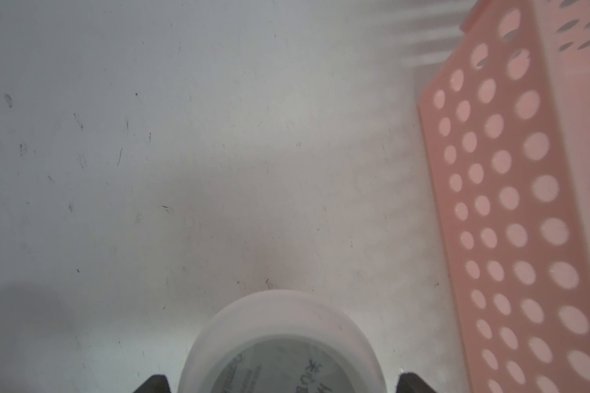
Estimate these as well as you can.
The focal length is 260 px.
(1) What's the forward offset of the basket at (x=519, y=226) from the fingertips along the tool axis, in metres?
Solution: 0.03 metres
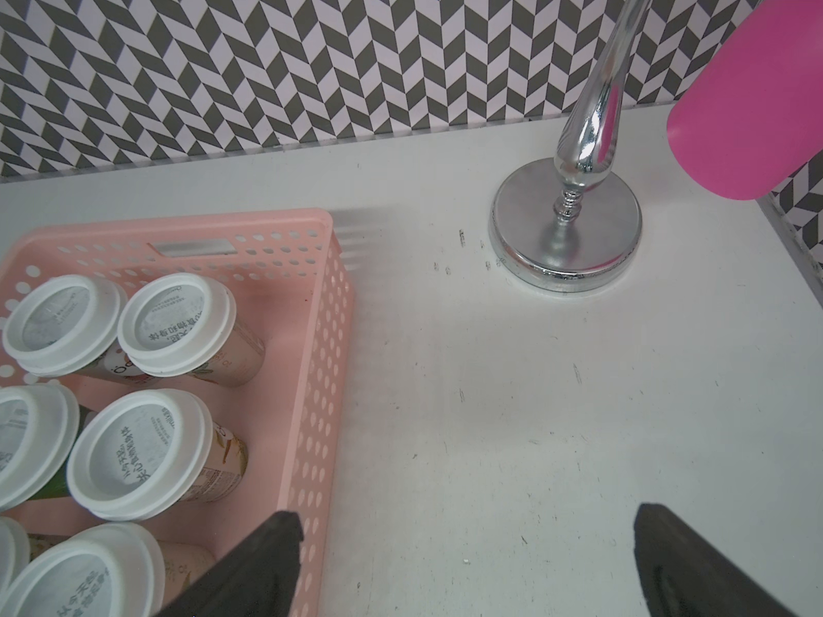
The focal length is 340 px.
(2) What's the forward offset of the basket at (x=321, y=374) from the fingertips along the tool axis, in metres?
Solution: 0.14 metres
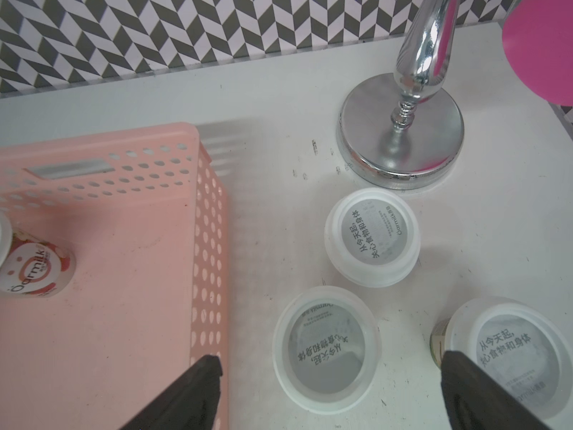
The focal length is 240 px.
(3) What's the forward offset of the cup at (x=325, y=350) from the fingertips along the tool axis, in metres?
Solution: 0.05 metres
